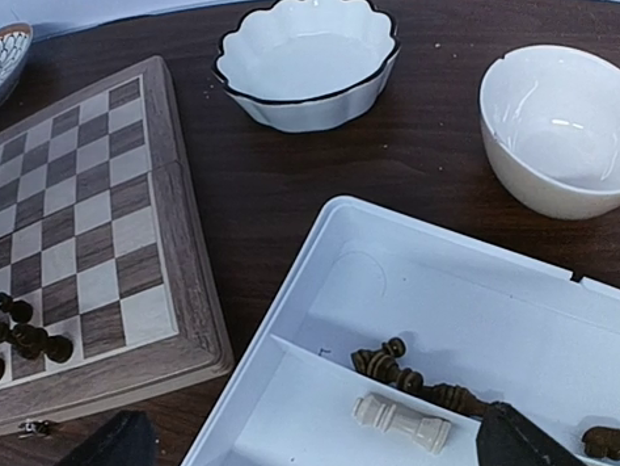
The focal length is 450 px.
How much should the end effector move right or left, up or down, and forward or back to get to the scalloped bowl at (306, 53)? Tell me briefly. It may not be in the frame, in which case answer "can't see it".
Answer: Travel 0.5 cm to the left, 5.6 cm up and 32.0 cm forward.
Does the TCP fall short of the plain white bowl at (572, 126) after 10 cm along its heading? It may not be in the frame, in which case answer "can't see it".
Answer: Yes
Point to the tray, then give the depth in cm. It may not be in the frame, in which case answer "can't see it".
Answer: (316, 285), 24.5 cm
